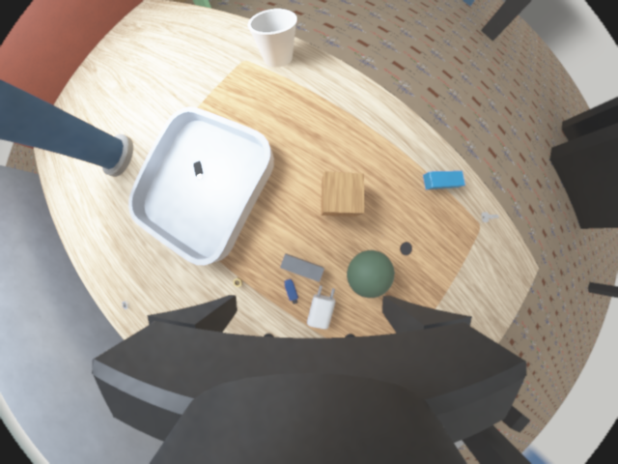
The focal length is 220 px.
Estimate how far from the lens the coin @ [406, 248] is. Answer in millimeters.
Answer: About 328 millimeters from the camera.
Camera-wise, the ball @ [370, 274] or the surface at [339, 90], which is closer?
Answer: Looks like the ball @ [370, 274].
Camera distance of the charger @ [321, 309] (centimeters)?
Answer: Maybe 30.4 centimeters.
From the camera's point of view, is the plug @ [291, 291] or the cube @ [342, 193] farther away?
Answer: The plug is the more distant one.
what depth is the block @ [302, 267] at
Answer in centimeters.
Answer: The camera is 30.9 centimeters from the block @ [302, 267].
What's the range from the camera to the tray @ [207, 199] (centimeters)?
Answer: Its depth is about 32.6 centimeters.
